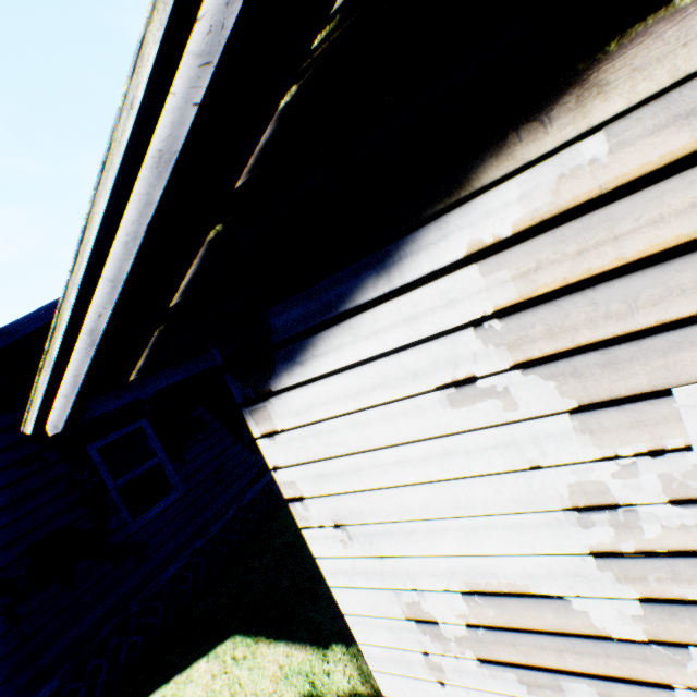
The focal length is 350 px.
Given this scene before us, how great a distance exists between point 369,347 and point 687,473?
4.36ft

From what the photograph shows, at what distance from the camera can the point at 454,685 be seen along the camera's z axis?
84.9 inches

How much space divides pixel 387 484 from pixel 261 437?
86 centimetres

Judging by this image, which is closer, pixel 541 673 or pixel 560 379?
pixel 560 379

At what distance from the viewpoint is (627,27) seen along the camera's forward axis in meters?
1.04

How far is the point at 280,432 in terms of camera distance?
7.13 feet

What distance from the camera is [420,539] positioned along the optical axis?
1.94m

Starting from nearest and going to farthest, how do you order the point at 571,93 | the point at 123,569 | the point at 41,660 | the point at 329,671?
the point at 571,93
the point at 329,671
the point at 41,660
the point at 123,569

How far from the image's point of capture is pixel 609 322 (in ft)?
4.19

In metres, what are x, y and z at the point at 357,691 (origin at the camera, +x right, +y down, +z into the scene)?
(0.09, 3.47, 3.53)

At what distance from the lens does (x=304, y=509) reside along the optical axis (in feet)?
7.48

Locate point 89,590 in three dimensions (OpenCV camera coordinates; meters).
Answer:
(-3.77, 3.53, 5.08)

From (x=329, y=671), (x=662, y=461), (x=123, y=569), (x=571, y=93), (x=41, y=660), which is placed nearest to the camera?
(x=571, y=93)

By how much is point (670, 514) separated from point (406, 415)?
1.09 m

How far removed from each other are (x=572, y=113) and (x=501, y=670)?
2.71 meters

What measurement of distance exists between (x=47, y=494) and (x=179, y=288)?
502cm

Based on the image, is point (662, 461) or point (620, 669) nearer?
point (662, 461)

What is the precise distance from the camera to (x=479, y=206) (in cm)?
135

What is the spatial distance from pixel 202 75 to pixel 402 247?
921mm

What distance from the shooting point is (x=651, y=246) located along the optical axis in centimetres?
117

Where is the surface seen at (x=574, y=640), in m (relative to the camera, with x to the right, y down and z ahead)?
(1.11, 1.44, 1.71)

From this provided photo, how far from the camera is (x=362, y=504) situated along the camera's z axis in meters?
2.05

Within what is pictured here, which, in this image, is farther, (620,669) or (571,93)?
(620,669)
